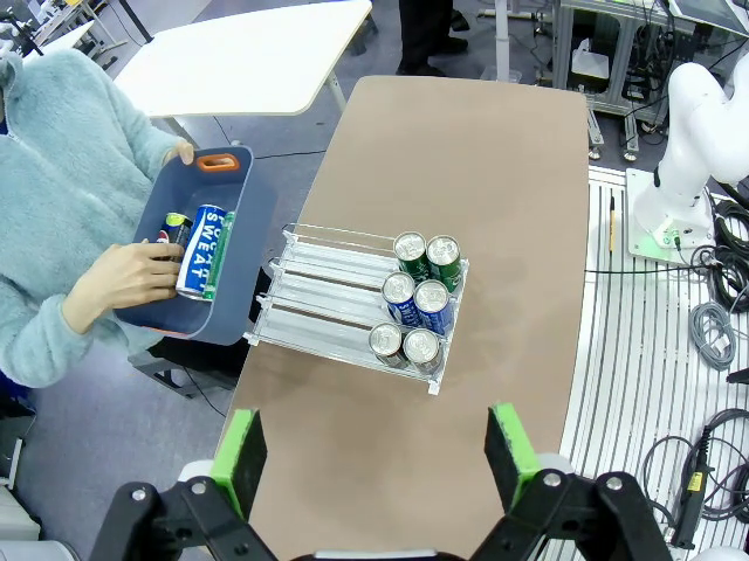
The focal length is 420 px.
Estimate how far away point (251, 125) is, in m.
2.391
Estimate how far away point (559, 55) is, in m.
1.612
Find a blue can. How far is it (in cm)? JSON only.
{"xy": [208, 219], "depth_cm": 57.9}
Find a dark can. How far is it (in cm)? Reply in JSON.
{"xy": [399, 286], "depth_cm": 62.9}
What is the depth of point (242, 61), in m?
1.237
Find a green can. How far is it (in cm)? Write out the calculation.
Location: (442, 250)
Edge pixels: (431, 267), (459, 260)
Apparent span = sqrt((459 - 431)^2 + (267 - 260)^2) = 29 px
Actual span: about 4.5 cm
Distance from the camera = focal length * actual span / apparent span = 420 * 4.5 / 29 = 65.2 cm
